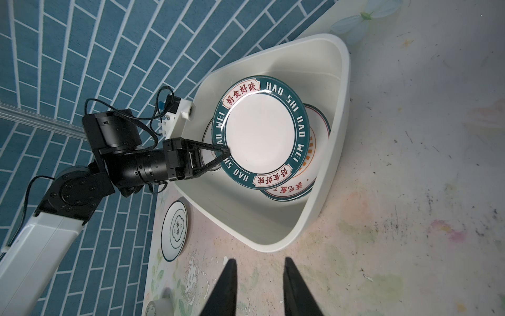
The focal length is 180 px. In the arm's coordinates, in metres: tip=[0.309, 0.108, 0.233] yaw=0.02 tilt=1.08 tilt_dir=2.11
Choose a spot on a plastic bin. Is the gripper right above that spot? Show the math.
Plastic bin: pixel (343, 109)
Spot straight below the gripper: (364, 254)
Error right in the picture ≈ 0.033 m, after correcting for the viewing angle (in raw pixels, the point is left of the landing spot)
Error up in the picture ≈ 0.155 m
Picture right, in the arm's axes = (cos(yaw), sin(yaw)) = (cos(0.02), sin(0.02)) = (1.000, 0.020)
Picture up, in the arm's axes = (-sin(yaw), cos(yaw)) = (-0.020, 1.000)
Move = error right * picture right + error up * picture up = 0.033 * (1.000, 0.020) + 0.155 * (-0.020, 1.000) = (0.030, 0.156) m
Target = tip + move = (0.309, 0.108) + (0.030, 0.156) = (0.339, 0.264) m
Distance to move = sqrt(0.030^2 + 0.156^2) = 0.159 m
Lined up (within 0.02 m)? 0.159 >= 0.02, so no
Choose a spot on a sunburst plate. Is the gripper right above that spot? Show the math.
Sunburst plate: pixel (300, 188)
Spot straight below the gripper: (364, 254)
Error right in the picture ≈ -0.072 m
Error up in the picture ≈ 0.095 m
Picture right, in the arm's axes = (cos(yaw), sin(yaw)) = (cos(0.02), sin(0.02)) = (1.000, 0.020)
Picture up, in the arm's axes = (-sin(yaw), cos(yaw)) = (-0.020, 1.000)
Move = error right * picture right + error up * picture up = -0.072 * (1.000, 0.020) + 0.095 * (-0.020, 1.000) = (-0.074, 0.094) m
Target = tip + move = (0.309, 0.108) + (-0.074, 0.094) = (0.235, 0.202) m
Distance to move = sqrt((-0.074)^2 + 0.094^2) = 0.120 m
Lined up (within 0.02 m)? 0.120 >= 0.02, so no
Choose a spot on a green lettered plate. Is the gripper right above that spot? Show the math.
Green lettered plate: pixel (259, 133)
Spot straight below the gripper: (364, 254)
Error right in the picture ≈ -0.102 m
Error up in the picture ≈ 0.180 m
Picture right, in the arm's axes = (cos(yaw), sin(yaw)) = (cos(0.02), sin(0.02)) = (1.000, 0.020)
Picture up, in the arm's axes = (-sin(yaw), cos(yaw)) = (-0.020, 1.000)
Move = error right * picture right + error up * picture up = -0.102 * (1.000, 0.020) + 0.180 * (-0.020, 1.000) = (-0.106, 0.178) m
Target = tip + move = (0.309, 0.108) + (-0.106, 0.178) = (0.203, 0.286) m
Distance to move = sqrt((-0.106)^2 + 0.178^2) = 0.207 m
Lined up (within 0.02 m)? 0.207 >= 0.02, so no
